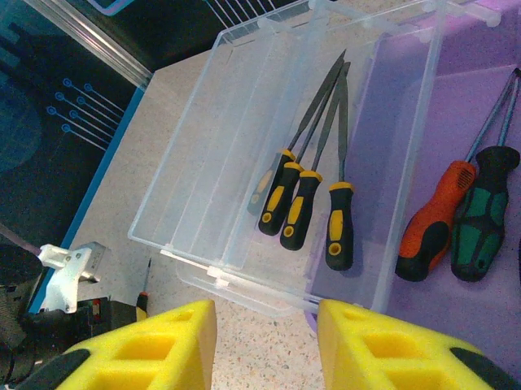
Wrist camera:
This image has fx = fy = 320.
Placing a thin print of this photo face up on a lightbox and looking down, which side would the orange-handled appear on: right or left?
right

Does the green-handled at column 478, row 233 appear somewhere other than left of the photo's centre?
yes

